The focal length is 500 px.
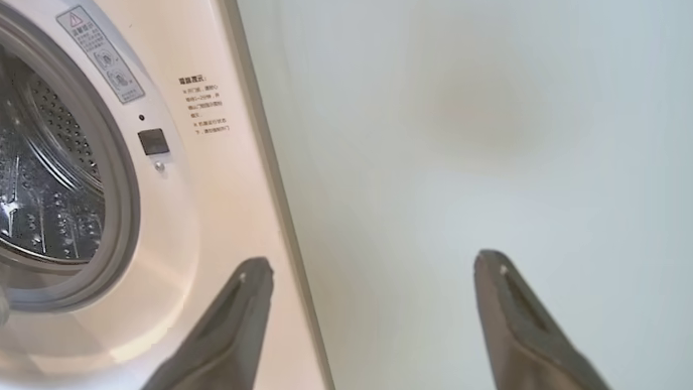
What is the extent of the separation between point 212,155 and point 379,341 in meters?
0.23

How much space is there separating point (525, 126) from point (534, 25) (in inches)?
2.87

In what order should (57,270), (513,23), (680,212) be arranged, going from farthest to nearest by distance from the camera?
1. (57,270)
2. (680,212)
3. (513,23)

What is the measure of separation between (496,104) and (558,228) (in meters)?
0.12

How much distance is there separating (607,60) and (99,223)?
0.47 m

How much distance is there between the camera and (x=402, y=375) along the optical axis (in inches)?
19.52

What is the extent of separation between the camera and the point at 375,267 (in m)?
0.44

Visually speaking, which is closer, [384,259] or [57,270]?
[384,259]

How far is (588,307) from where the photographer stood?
434 millimetres

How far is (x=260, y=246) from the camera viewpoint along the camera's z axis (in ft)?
1.45

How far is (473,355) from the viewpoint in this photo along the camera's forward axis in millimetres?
474

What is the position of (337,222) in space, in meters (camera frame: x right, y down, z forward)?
(-0.008, 0.024, 0.423)

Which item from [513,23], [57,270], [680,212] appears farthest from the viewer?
[57,270]

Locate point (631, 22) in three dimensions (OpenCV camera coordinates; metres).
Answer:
(0.194, -0.118, 0.326)

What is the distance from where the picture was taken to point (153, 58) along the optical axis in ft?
1.23

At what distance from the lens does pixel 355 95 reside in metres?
0.37

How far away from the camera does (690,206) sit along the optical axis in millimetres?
380

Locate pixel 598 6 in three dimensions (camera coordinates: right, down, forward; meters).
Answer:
(0.170, -0.127, 0.324)

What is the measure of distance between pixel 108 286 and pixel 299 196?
0.25 m

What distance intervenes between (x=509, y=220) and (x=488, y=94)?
109mm

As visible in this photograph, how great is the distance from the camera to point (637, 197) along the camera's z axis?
1.252 ft

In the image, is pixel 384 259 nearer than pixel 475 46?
No
